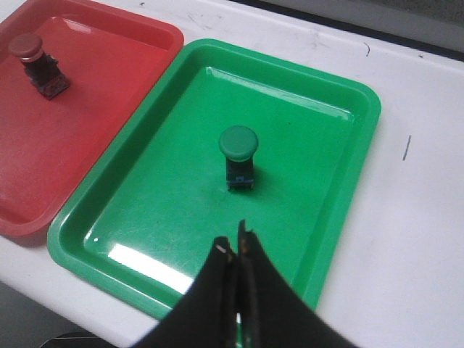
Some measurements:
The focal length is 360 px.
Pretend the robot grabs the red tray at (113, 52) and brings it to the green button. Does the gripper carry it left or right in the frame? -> right
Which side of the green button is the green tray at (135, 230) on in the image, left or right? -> left
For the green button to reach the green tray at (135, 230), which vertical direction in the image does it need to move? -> down
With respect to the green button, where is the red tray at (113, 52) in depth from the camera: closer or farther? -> farther
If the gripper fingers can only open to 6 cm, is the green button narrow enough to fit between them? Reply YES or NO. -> YES
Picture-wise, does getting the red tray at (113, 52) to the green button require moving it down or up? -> down
